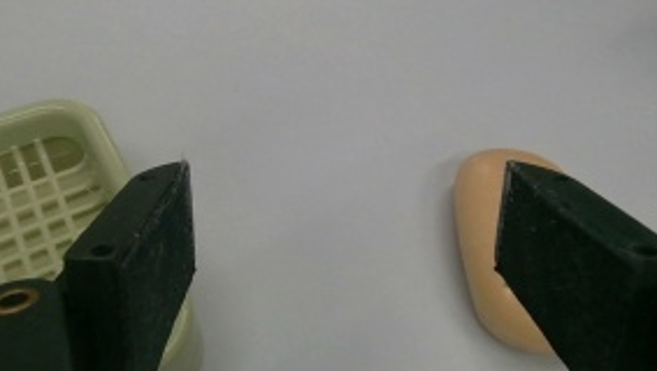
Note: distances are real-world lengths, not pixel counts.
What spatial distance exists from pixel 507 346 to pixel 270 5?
0.227 metres

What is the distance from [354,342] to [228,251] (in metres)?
0.060

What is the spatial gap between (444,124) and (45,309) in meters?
0.228

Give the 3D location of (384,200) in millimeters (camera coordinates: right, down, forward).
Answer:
(24, 7, 228)

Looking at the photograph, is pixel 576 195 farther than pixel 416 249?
No

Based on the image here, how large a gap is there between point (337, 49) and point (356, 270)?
0.139m

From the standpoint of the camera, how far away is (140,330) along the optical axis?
2.85 inches

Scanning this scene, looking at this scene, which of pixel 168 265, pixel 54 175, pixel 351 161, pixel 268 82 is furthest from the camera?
pixel 268 82

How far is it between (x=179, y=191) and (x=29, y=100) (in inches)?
7.41

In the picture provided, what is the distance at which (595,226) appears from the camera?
79mm

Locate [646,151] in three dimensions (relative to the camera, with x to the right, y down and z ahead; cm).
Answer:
(16.5, -1.8, 27.3)

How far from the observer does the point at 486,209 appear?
208mm

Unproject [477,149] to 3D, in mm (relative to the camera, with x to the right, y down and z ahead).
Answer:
(73, -18, 256)

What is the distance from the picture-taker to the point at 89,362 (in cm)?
6.9

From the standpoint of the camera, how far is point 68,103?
0.193 metres

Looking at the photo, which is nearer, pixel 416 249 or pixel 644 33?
pixel 416 249

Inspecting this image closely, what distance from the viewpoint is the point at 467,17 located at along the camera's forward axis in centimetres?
32.7

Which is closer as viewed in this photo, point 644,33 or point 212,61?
point 212,61

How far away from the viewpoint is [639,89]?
0.306 meters

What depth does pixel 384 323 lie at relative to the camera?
194mm

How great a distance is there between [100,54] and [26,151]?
0.087 m

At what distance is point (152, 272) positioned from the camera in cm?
7.7

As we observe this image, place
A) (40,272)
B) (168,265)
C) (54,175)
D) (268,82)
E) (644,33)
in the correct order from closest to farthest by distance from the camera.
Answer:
(168,265)
(40,272)
(54,175)
(268,82)
(644,33)
